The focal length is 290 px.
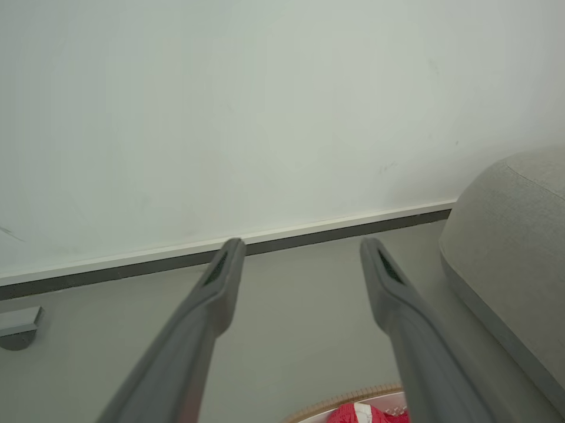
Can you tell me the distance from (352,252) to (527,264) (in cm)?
40.2

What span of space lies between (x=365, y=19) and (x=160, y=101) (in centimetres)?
39.6

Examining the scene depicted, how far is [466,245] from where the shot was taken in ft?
1.743

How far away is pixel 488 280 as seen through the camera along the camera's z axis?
49.0cm

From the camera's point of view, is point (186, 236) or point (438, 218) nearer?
point (186, 236)

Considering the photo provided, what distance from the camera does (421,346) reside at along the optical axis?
0.063m

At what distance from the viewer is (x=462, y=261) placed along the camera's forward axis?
1.785 ft

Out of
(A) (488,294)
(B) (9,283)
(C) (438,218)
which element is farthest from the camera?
(C) (438,218)

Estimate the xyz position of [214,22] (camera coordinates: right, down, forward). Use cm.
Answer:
(-11.0, -30.7, 47.6)

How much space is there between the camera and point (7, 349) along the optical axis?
21.66 inches

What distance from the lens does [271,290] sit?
0.671 m

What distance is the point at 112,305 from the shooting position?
641 mm

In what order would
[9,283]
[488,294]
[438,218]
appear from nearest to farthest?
[488,294], [9,283], [438,218]

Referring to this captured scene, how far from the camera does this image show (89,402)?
47.6 centimetres

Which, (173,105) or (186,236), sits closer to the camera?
(173,105)

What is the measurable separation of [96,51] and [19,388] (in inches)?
23.53

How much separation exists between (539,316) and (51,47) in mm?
850

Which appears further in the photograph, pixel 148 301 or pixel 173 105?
pixel 148 301

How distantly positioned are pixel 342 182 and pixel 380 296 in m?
0.652

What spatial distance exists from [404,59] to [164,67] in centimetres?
45.7

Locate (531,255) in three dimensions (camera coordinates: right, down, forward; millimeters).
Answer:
(380, 68, 411)

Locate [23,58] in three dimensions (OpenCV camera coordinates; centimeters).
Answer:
(-39.3, -23.4, 44.0)

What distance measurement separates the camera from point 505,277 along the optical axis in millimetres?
454
